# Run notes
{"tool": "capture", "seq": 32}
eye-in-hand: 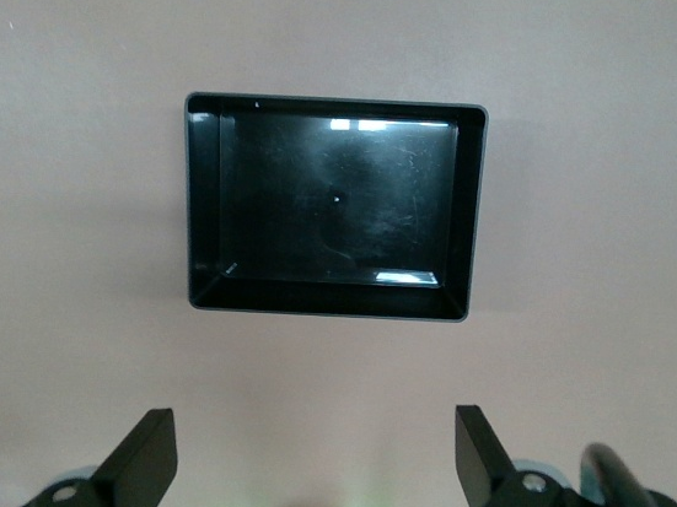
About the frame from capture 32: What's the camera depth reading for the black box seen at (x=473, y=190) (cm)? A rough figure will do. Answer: 54
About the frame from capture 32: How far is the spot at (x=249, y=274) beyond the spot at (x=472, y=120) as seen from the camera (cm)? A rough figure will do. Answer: 11
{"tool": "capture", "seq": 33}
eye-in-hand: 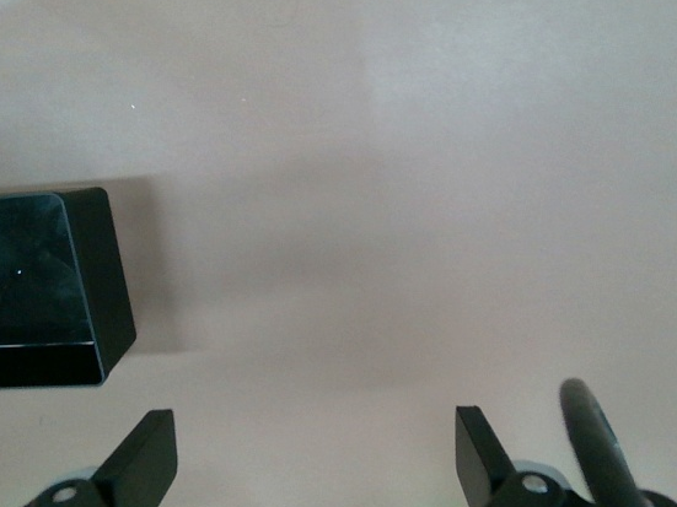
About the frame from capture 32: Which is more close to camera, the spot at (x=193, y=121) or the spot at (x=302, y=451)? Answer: spot at (x=193, y=121)
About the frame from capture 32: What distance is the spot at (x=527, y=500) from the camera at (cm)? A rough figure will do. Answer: 10
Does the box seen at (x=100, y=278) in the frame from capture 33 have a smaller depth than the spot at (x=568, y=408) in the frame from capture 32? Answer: Yes.
